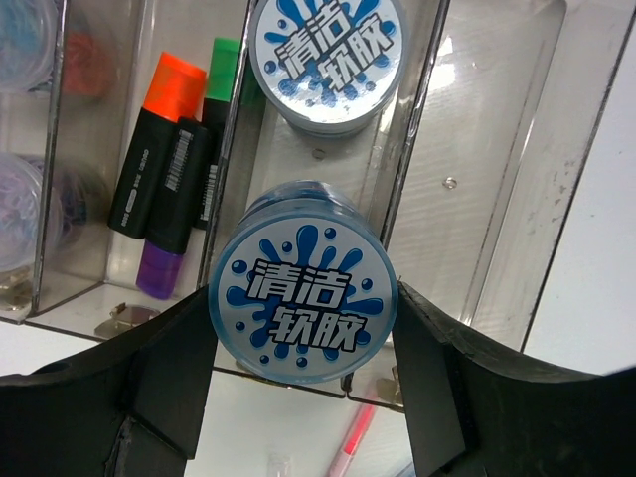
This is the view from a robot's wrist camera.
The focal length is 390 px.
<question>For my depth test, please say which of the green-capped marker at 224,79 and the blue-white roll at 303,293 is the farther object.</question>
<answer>the green-capped marker</answer>
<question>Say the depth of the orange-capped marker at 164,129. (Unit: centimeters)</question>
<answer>21.1 centimeters</answer>
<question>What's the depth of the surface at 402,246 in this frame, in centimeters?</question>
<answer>23.8 centimeters</answer>
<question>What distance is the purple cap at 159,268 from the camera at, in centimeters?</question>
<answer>22.3 centimeters</answer>
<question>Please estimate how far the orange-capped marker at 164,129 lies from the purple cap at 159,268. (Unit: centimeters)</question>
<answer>7.7 centimeters</answer>
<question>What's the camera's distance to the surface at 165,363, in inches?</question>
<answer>3.6 inches</answer>
